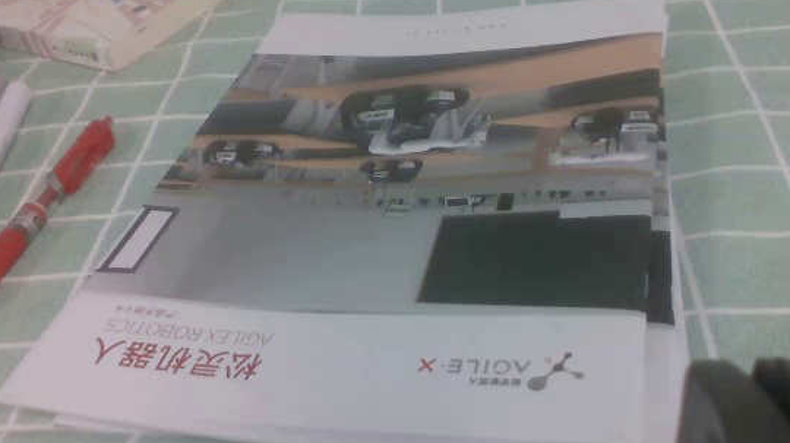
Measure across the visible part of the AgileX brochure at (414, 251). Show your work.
Real span: about 21.8 cm
Edge pixels: (96, 271), (670, 236)
Span in pixels = sqrt((670 - 96)^2 + (271 - 236)^2) = 575 px
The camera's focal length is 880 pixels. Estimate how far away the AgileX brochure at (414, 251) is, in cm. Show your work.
Distance = focal length * real span / span in pixels = 880 * 21.8 / 575 = 33.4 cm
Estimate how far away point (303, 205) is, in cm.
36.5
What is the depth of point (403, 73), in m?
0.437
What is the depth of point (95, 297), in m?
0.336
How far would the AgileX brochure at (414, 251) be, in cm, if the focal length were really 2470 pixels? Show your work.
Distance = focal length * real span / span in pixels = 2470 * 21.8 / 575 = 93.6 cm
